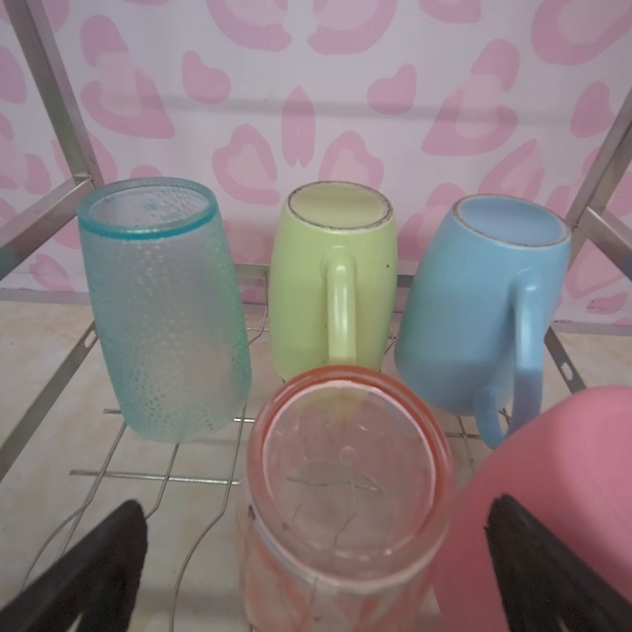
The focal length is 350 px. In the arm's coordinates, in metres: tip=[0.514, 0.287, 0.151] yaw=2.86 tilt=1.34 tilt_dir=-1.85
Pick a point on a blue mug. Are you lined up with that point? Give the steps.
Blue mug: pixel (483, 297)
Where the gripper would land if lowered vertically: (310, 519)
Offset right in the image ≈ 0.086 m
Offset up in the image ≈ 0.099 m
Image right, in the arm's axes = (cos(yaw), sin(yaw)) = (cos(2.86), sin(2.86)) = (-0.961, 0.278)
Image up, in the arm's axes = (-sin(yaw), cos(yaw)) = (-0.278, -0.961)
Move = offset right × image right + offset up × image up = 0.086 × (-0.961, 0.278) + 0.099 × (-0.278, -0.961) = (-0.110, -0.071) m
New position = tip + move = (0.514, 0.287) + (-0.110, -0.071) = (0.404, 0.216) m
Distance to move = √((-0.110)² + (-0.071)²) = 0.131 m
Lined up (within 0.02 m)? 0.131 ≥ 0.02, so no
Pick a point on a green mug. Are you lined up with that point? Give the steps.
Green mug: pixel (333, 277)
Where the gripper would land if lowered vertically: (310, 519)
Offset right in the image ≈ 0.011 m
Offset up in the image ≈ 0.101 m
Image right, in the arm's axes = (cos(yaw), sin(yaw)) = (cos(2.86), sin(2.86)) = (-0.961, 0.278)
Image up, in the arm's axes = (-sin(yaw), cos(yaw)) = (-0.278, -0.961)
Move = offset right × image right + offset up × image up = 0.011 × (-0.961, 0.278) + 0.101 × (-0.278, -0.961) = (-0.039, -0.094) m
New position = tip + move = (0.514, 0.287) + (-0.039, -0.094) = (0.475, 0.193) m
Distance to move = √((-0.039)² + (-0.094)²) = 0.102 m
Lined up (within 0.02 m)? 0.102 ≥ 0.02, so no
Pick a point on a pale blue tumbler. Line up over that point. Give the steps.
Pale blue tumbler: pixel (167, 308)
Where the gripper would land if lowered vertically: (310, 519)
Offset right in the image ≈ -0.062 m
Offset up in the image ≈ 0.081 m
Image right, in the arm's axes = (cos(yaw), sin(yaw)) = (cos(2.86), sin(2.86)) = (-0.961, 0.278)
Image up, in the arm's axes = (-sin(yaw), cos(yaw)) = (-0.278, -0.961)
Move = offset right × image right + offset up × image up = -0.062 × (-0.961, 0.278) + 0.081 × (-0.278, -0.961) = (0.037, -0.095) m
New position = tip + move = (0.514, 0.287) + (0.037, -0.095) = (0.551, 0.192) m
Distance to move = √(0.037² + (-0.095)²) = 0.102 m
Already lined up (within 0.02 m)? 0.102 ≥ 0.02, so no
